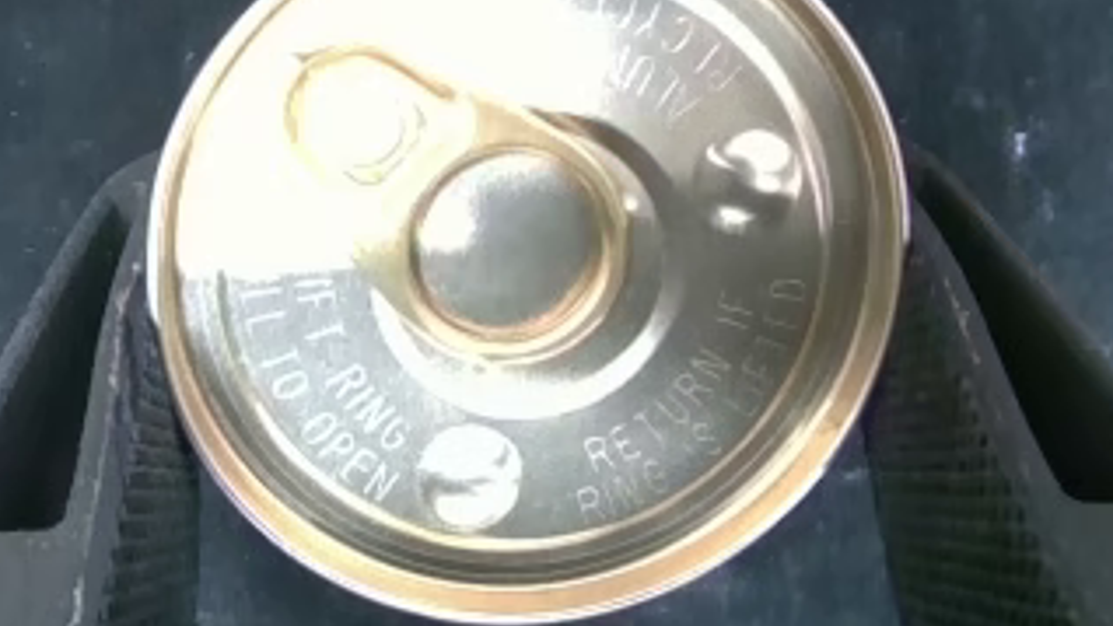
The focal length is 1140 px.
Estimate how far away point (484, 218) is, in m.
0.098
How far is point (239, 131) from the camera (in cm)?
9.7
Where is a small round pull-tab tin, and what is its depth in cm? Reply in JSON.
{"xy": [526, 201], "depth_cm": 9.8}
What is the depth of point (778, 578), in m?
0.145
